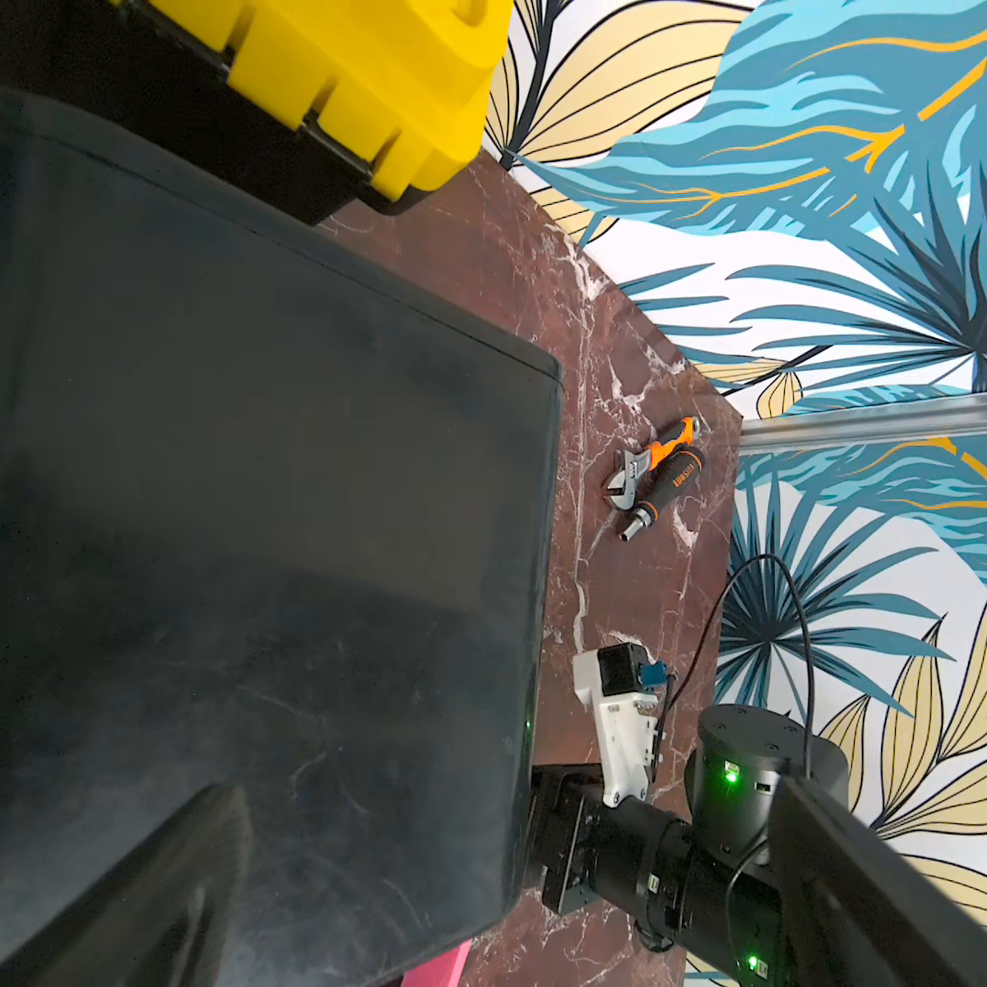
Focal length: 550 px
Input: How do I reposition the tool tip sideways and up or down so it's aimed at the yellow toolbox at (373, 73)?
Output: 4.5 cm left, 12.3 cm up
Input: What forward advance puts the fingertips level with the yellow toolbox at (373, 73)?
Output: Around 16.9 cm
